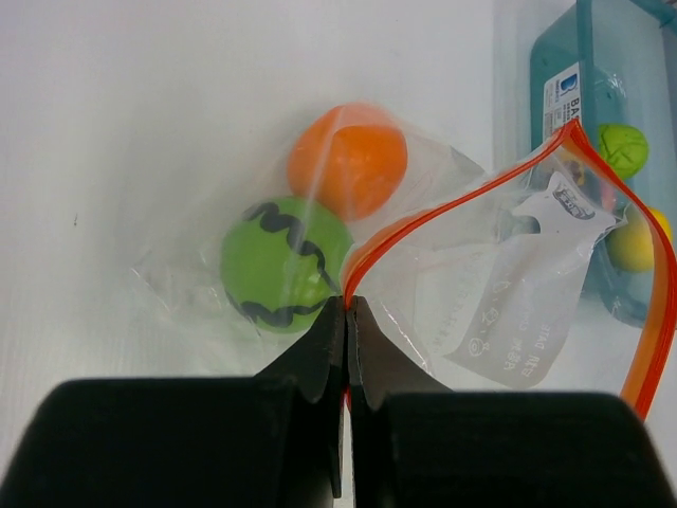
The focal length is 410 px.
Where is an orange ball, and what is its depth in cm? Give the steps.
Position in the image: (346, 164)
Endpoints: (303, 133), (399, 184)
Span in the image = √((399 − 303)² + (184 − 133)²) = 109 px
Real span ≈ 7.7 cm
Depth = focal length × real span / span in the image = 410 × 7.7 / 109 = 29.0 cm
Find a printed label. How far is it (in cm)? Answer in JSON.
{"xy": [563, 89], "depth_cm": 40.4}
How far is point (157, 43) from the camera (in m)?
0.275
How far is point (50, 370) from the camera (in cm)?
22.6
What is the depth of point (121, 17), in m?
0.266
